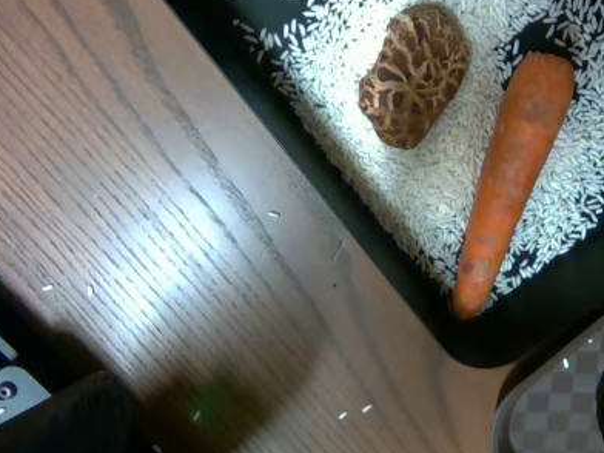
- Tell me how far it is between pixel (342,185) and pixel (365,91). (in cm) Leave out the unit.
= 5.0
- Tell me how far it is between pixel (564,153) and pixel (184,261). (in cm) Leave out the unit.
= 20.6
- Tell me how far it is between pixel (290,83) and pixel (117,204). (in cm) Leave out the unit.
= 10.9
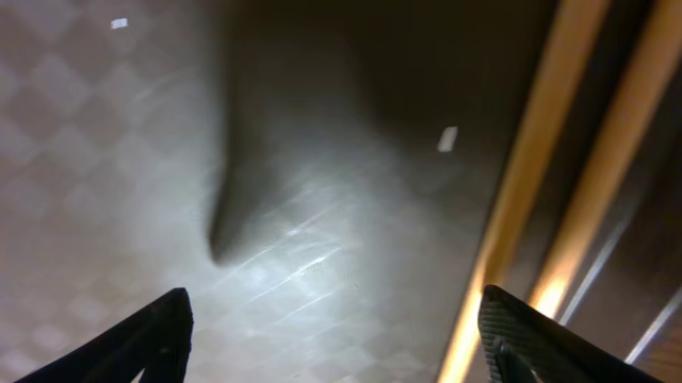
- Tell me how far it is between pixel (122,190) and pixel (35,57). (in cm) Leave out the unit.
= 3.9
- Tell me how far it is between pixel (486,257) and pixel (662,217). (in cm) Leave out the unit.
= 4.8
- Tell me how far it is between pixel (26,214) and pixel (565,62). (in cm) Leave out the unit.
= 15.9
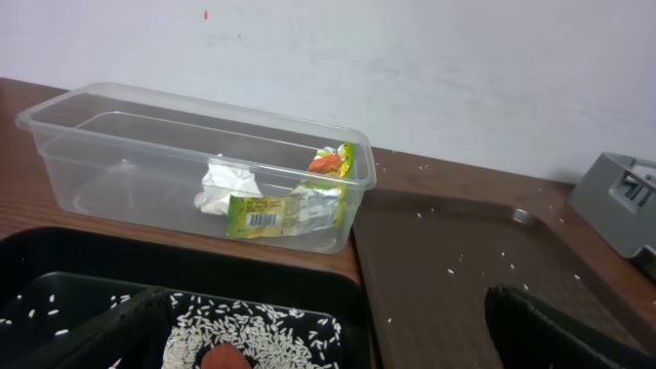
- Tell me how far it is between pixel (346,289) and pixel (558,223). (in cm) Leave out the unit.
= 42.1
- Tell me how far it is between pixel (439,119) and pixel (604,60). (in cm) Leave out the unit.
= 28.2
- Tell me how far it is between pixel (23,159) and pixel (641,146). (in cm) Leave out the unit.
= 98.8
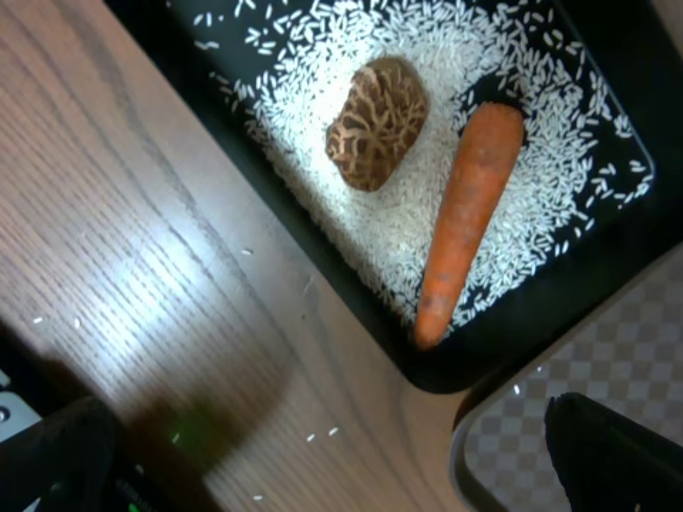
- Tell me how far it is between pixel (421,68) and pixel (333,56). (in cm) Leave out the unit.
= 4.6
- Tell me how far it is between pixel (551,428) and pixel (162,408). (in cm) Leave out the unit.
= 24.6
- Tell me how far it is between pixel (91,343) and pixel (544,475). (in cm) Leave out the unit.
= 29.5
